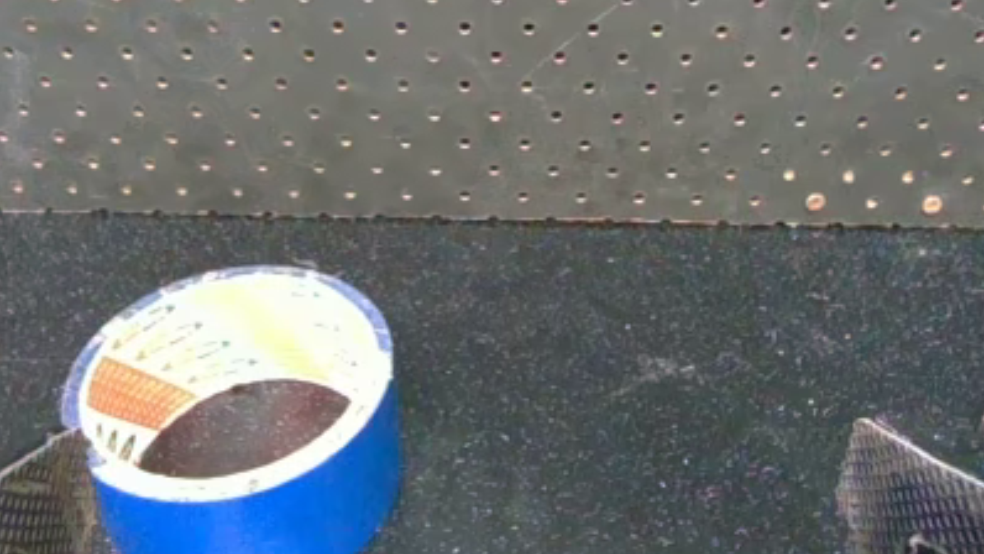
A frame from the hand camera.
For a straight-on approach to the tape roll @ <238, 441>, shift the end effector 79 millimeters to the left and 128 millimeters down.
For the fingertips to be even with the tape roll @ <238, 441>, the arm must advance 122 millimeters.
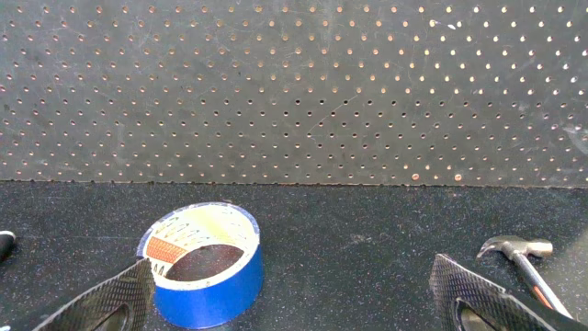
For a straight-on approach to the tape roll @ <204, 262>, shift the end effector 83 millimeters to the left and 132 millimeters down.
For the fingertips to be even with the tape roll @ <204, 262>, the arm must advance 126 millimeters.
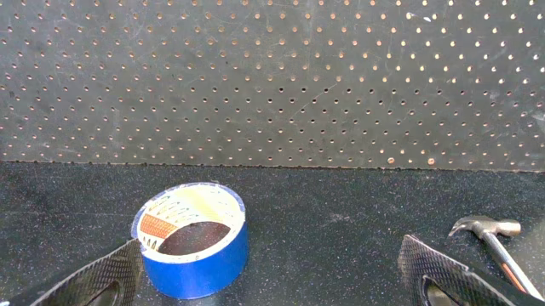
For a straight-on approach to the hammer @ <493, 242>, shift the end effector 196 millimeters to the right and 112 millimeters down.
For the fingertips to be even with the tape @ <192, 238>, the arm must advance 127 millimeters.
